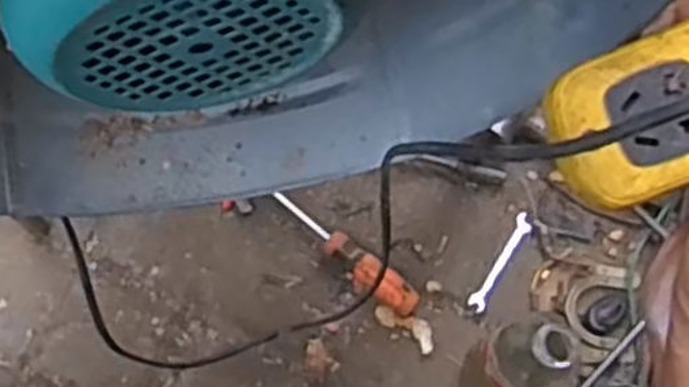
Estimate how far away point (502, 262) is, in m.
0.94
